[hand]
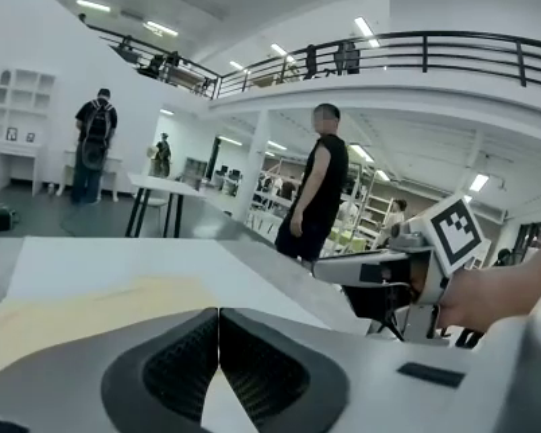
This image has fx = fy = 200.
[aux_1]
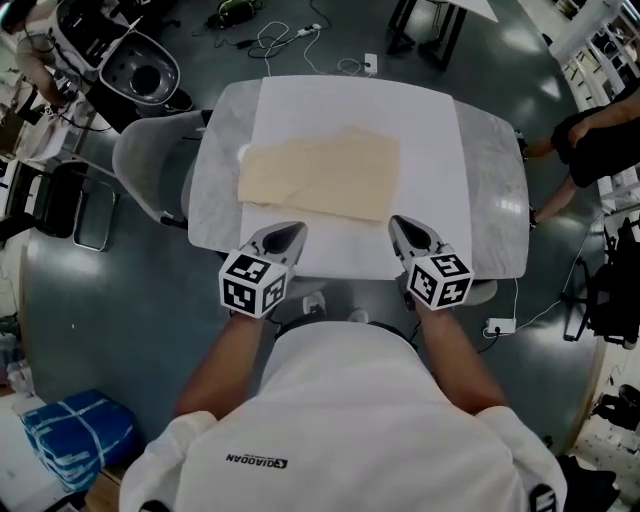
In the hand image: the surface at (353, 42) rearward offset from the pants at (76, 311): 2.50 m
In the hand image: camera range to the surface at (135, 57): 3.60 m
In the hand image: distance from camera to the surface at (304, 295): 0.70 m
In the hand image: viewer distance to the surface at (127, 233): 1.87 m
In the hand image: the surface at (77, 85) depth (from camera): 1.95 m
